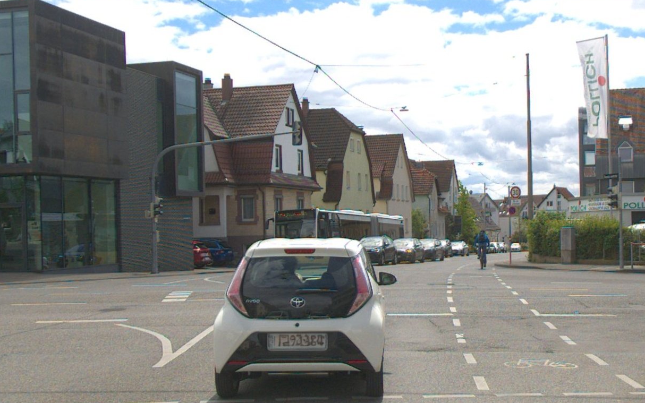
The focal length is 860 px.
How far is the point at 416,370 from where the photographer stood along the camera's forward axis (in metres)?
9.69

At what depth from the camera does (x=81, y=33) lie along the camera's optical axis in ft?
117

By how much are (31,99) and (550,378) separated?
2795 cm

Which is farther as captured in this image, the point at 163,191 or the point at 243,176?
the point at 243,176

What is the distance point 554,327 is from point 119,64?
28154mm

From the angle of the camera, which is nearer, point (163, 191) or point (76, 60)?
point (76, 60)

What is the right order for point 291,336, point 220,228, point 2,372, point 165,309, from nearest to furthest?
1. point 291,336
2. point 2,372
3. point 165,309
4. point 220,228

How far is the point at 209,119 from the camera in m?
54.0

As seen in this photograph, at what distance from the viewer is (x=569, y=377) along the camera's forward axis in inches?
363

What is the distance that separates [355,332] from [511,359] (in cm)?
370

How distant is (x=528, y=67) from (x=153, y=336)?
38288 mm

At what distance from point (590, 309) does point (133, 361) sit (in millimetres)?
9976

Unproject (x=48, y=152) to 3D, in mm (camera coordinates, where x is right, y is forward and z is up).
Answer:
(-10195, 33167, 1739)

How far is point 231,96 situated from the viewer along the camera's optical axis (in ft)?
186

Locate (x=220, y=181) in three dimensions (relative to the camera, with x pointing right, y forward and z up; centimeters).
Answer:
(-597, 5156, 109)

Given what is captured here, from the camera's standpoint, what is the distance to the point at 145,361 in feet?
35.6

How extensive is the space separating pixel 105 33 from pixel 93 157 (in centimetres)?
519

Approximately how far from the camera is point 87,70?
36012 mm

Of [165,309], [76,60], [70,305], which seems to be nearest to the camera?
[165,309]

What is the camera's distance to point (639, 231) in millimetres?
34957

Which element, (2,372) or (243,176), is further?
(243,176)

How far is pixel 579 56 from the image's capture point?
4360 cm

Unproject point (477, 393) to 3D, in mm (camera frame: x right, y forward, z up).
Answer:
(1533, 8327, -1810)
